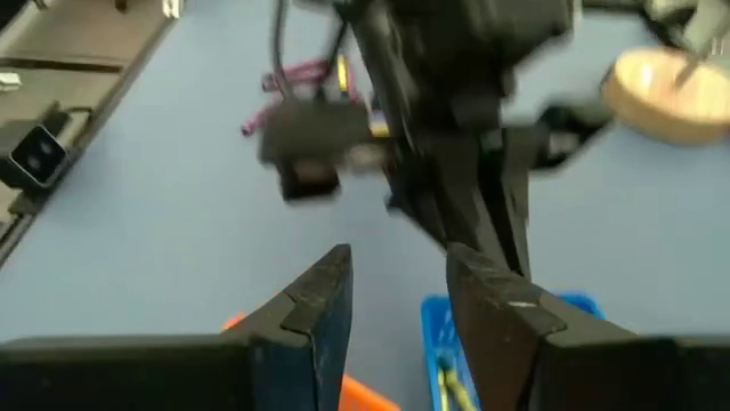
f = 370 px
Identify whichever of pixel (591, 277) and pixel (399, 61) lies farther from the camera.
pixel (591, 277)
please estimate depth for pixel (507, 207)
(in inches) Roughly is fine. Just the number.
7
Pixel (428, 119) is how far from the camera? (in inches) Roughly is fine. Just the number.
7
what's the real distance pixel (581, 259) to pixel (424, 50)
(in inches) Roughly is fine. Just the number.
10
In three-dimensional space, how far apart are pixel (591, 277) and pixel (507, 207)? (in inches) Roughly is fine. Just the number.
8
